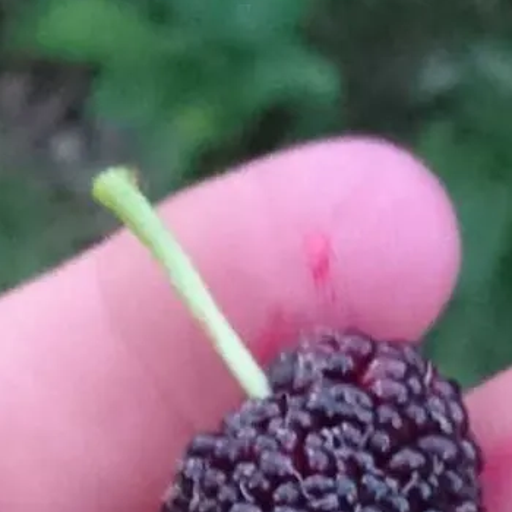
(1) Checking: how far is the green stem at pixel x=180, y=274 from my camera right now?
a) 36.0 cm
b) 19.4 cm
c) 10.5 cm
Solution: b)
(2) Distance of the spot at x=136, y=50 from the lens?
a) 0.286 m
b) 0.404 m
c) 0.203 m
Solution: a)
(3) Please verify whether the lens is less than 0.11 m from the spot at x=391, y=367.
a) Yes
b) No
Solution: b)
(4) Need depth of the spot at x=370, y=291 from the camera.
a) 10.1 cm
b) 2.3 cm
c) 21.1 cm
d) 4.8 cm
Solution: c)
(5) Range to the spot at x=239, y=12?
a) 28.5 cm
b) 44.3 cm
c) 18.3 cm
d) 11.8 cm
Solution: a)
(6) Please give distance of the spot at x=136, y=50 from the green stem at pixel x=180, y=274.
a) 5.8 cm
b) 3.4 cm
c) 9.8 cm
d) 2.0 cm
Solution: c)
